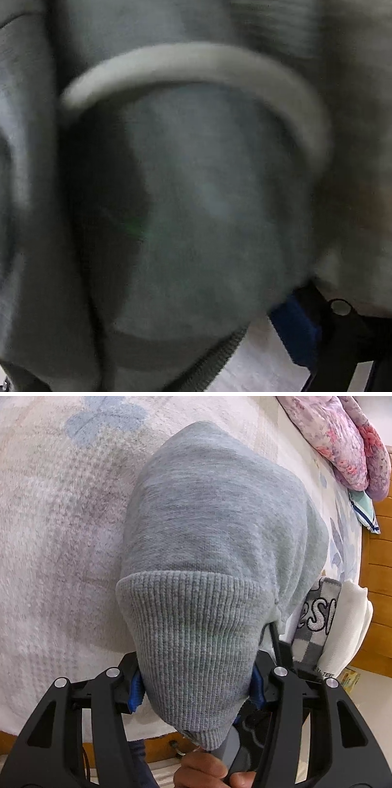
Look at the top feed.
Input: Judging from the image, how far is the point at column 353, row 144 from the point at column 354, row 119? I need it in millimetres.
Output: A string stretched from the point at column 353, row 144 to the point at column 354, row 119 would measure 7 millimetres.
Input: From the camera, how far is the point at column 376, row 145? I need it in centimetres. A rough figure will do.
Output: The point at column 376, row 145 sits 6 centimetres from the camera.
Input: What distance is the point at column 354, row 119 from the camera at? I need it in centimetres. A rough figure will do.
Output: Along the camera's viewing axis, the point at column 354, row 119 is 6 centimetres out.
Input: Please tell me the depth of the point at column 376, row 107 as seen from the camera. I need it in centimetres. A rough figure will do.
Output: From the viewpoint of this photo, the point at column 376, row 107 is 5 centimetres away.
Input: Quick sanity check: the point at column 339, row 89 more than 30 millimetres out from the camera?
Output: Yes.
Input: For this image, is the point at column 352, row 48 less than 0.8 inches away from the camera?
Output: No.
